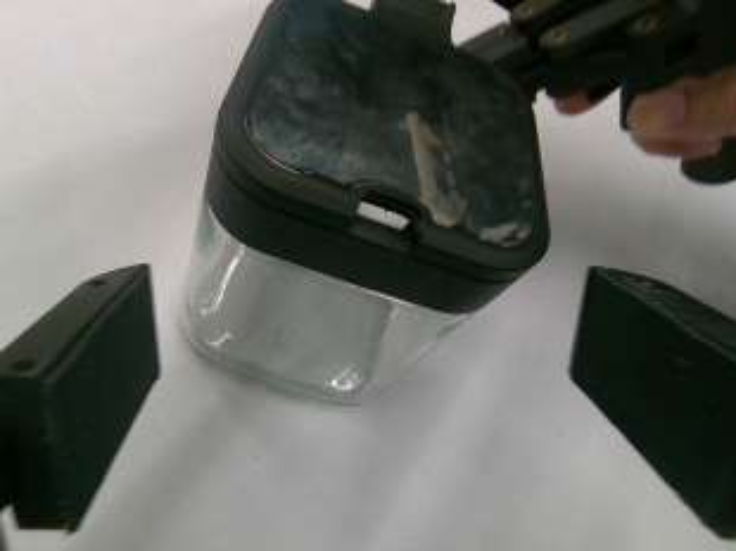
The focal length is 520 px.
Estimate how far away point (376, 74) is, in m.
0.121
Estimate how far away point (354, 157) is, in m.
0.103
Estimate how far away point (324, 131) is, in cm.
10.5
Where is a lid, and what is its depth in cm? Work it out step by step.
Location: (378, 136)
Opposite edges: (225, 99), (545, 213)
Span in the image = sqrt((545 - 225)^2 + (213 - 99)^2) = 340 px
Real span: about 7.3 cm
Depth = focal length * real span / span in the image = 520 * 7.3 / 340 = 11.2 cm
